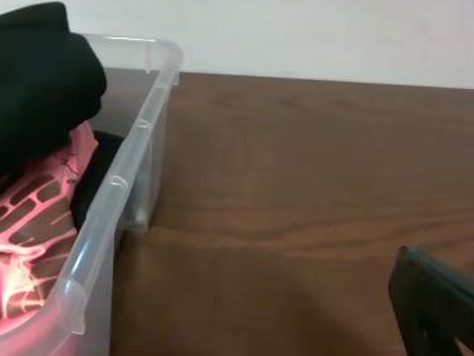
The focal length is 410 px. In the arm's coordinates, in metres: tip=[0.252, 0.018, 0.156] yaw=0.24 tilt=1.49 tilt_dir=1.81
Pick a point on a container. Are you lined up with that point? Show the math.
Container: at (58, 337)
Spot straight below the gripper: below the picture
Error right in the picture ≈ -0.043 m
Error up in the picture ≈ 0.015 m
Picture right, in the arm's axes = (cos(yaw), sin(yaw)) = (cos(0.24), sin(0.24)) = (0.971, 0.238)
Picture up, in the arm's axes = (-sin(yaw), cos(yaw)) = (-0.238, 0.971)
Move = error right * picture right + error up * picture up = -0.043 * (0.971, 0.238) + 0.015 * (-0.238, 0.971) = (-0.045, 0.004) m
Target = tip + move = (0.252, 0.018) + (-0.045, 0.004) = (0.207, 0.022) m
Length of the move = sqrt((-0.045)^2 + 0.004^2) = 0.045 m
Lined up (within 0.02 m)? 0.045 >= 0.02, so no
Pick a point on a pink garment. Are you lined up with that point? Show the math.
Pink garment: at (24, 230)
Spot straight below the gripper: below the picture
Error right in the picture ≈ -0.088 m
Error up in the picture ≈ 0.092 m
Picture right, in the arm's axes = (cos(yaw), sin(yaw)) = (cos(0.24), sin(0.24)) = (0.971, 0.238)
Picture up, in the arm's axes = (-sin(yaw), cos(yaw)) = (-0.238, 0.971)
Move = error right * picture right + error up * picture up = -0.088 * (0.971, 0.238) + 0.092 * (-0.238, 0.971) = (-0.107, 0.068) m
Target = tip + move = (0.252, 0.018) + (-0.107, 0.068) = (0.145, 0.086) m
Length of the move = sqrt((-0.107)^2 + 0.068^2) = 0.127 m
Lined up (within 0.02 m)? 0.127 >= 0.02, so no
